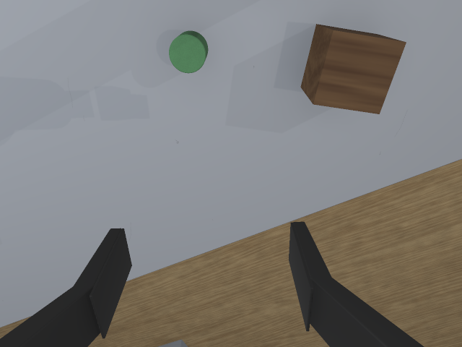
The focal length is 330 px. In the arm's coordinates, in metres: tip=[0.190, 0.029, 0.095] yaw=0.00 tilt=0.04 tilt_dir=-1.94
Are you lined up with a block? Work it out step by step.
Block: at (350, 69)
Where the gripper would land: (221, 104)
Error right in the image ≈ 0.090 m
Error up in the image ≈ 0.036 m
Image right, in the arm's axes = (cos(yaw), sin(yaw)) = (cos(0.00), sin(0.00)) = (1.000, 0.000)
Image up, in the arm's axes = (-sin(yaw), cos(yaw)) = (0.000, 1.000)
Move = error right · image right + error up · image up = 0.090 · (1.000, 0.000) + 0.036 · (0.000, 1.000) = (0.090, 0.036) m
Target = tip + move = (0.190, 0.029) + (0.090, 0.036) = (0.280, 0.065) m
Length of the move = √(0.090² + 0.036²) = 0.097 m
Lined up (within 0.02 m)? 0.097 ≥ 0.02, so no
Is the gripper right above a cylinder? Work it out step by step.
Cylinder: at (188, 51)
Where the gripper would land: (221, 104)
Error right in the image ≈ -0.020 m
Error up in the image ≈ 0.047 m
Image right, in the arm's axes = (cos(yaw), sin(yaw)) = (cos(0.00), sin(0.00)) = (1.000, 0.000)
Image up, in the arm's axes = (-sin(yaw), cos(yaw)) = (0.000, 1.000)
Move = error right · image right + error up · image up = -0.020 · (1.000, 0.000) + 0.047 · (0.000, 1.000) = (-0.020, 0.047) m
Target = tip + move = (0.190, 0.029) + (-0.020, 0.047) = (0.170, 0.076) m
Length of the move = √((-0.020)² + 0.047²) = 0.051 m
Lined up (within 0.02 m)? 0.051 ≥ 0.02, so no
